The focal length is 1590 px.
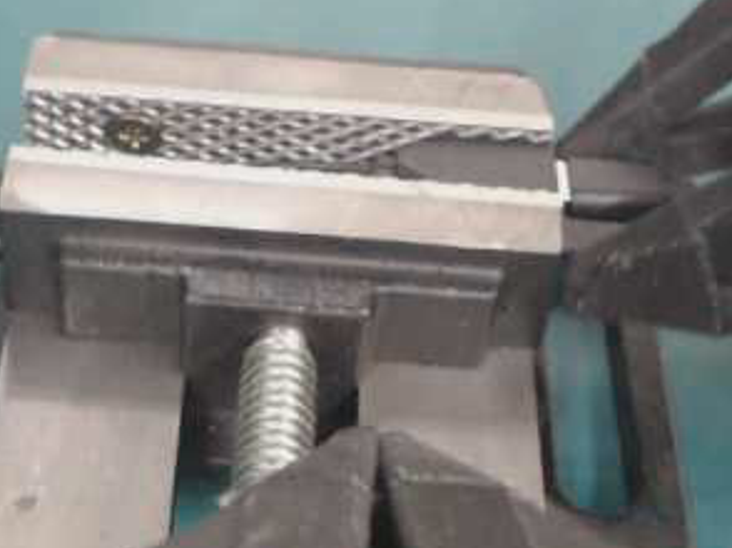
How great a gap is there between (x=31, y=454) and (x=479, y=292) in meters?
0.085

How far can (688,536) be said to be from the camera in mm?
308

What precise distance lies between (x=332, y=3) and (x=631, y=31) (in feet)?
0.265

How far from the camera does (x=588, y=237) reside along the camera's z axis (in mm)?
307

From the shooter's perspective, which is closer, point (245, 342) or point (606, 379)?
point (245, 342)

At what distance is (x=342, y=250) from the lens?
0.288 meters

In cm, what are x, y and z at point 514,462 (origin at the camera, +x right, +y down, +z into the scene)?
(2.7, 3.4, 28.9)

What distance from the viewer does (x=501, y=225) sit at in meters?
0.293

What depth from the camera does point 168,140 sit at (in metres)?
0.313

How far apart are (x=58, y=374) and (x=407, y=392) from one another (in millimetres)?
65

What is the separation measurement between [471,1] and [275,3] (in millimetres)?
54

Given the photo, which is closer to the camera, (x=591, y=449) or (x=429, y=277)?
(x=429, y=277)

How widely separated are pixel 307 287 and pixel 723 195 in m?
0.075

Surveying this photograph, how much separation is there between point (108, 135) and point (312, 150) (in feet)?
0.132

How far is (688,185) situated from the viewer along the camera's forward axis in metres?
0.315

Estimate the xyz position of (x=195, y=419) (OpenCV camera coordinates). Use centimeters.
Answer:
(-3.2, 2.7, 29.6)

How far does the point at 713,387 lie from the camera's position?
347 millimetres

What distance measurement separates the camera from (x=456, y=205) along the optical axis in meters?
0.295

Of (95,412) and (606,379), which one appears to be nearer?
(95,412)

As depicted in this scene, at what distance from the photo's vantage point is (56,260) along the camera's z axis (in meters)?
0.286

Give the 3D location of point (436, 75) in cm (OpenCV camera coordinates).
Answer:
(1.4, -4.0, 32.1)
